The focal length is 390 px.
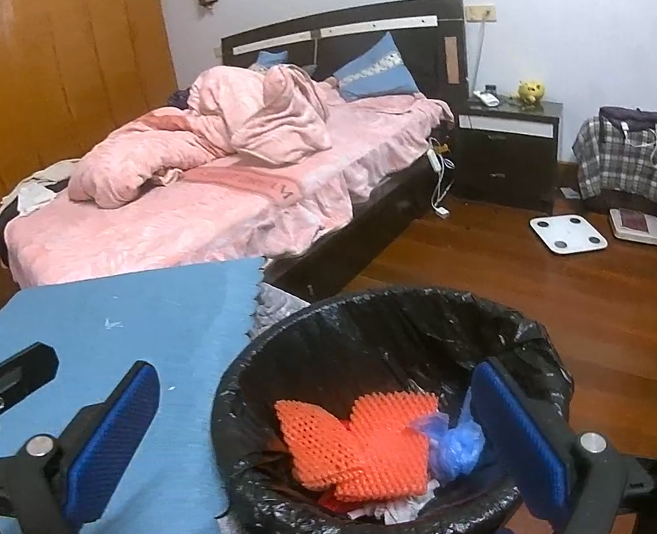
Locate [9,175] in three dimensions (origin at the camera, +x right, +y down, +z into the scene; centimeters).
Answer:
(-255.7, -71.1, 230.1)

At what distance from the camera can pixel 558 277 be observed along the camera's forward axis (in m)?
1.25

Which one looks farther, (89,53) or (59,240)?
(89,53)

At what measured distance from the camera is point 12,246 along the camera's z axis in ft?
3.87

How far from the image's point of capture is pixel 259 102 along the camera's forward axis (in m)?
1.32

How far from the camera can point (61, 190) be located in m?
1.57

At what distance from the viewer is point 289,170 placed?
1.22 m

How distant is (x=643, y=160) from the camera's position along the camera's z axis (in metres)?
1.28

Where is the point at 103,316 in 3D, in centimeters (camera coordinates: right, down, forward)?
(-36.4, 8.4, 55.6)

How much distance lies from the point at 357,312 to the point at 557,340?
2.794ft

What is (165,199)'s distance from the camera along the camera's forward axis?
1.15 m

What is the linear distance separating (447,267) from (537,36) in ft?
4.30

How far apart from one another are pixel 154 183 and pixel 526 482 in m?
1.40

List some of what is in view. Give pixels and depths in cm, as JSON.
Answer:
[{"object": "checked bag", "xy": [633, 161], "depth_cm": 131.9}, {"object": "black-lined trash bin", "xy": [379, 307], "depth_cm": 49.5}, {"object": "blue cloth", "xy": [138, 326], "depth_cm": 52.5}, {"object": "pink quilt", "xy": [220, 174], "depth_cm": 125.3}, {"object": "crumpled blue plastic bag", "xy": [455, 444], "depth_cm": 36.4}]

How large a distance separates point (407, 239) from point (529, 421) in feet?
5.20

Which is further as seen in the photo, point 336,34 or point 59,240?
point 336,34

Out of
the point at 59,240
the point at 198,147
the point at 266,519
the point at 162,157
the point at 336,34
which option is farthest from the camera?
the point at 336,34

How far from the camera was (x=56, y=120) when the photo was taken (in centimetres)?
252.1
